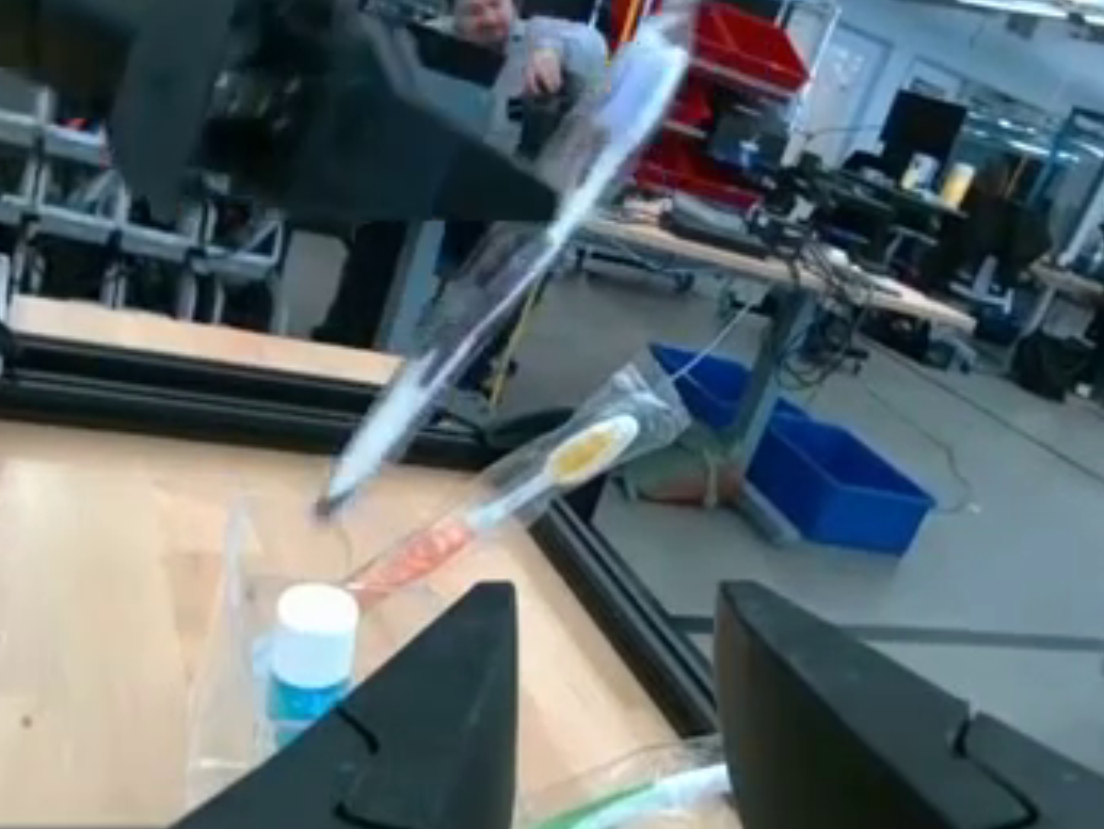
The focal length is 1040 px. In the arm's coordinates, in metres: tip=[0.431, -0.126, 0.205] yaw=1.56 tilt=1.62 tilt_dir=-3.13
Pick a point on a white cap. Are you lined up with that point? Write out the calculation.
White cap: at (321, 609)
Where the gripper would land if it went straight down: below the picture
Error right in the picture ≈ -0.038 m
Error up in the picture ≈ 0.157 m
Picture right, in the arm's axes = (cos(yaw), sin(yaw)) = (cos(1.56), sin(1.56)) = (0.011, 1.000)
Picture up, in the arm's axes = (-sin(yaw), cos(yaw)) = (-1.000, 0.011)
Move = error right * picture right + error up * picture up = -0.038 * (0.011, 1.000) + 0.157 * (-1.000, 0.011) = (-0.157, -0.036) m
Goal = tip + move = (0.431, -0.126) + (-0.157, -0.036) = (0.274, -0.162) m
Length of the move = sqrt((-0.157)^2 + (-0.036)^2) = 0.161 m
Lined up (within 0.02 m)? 0.161 >= 0.02, so no
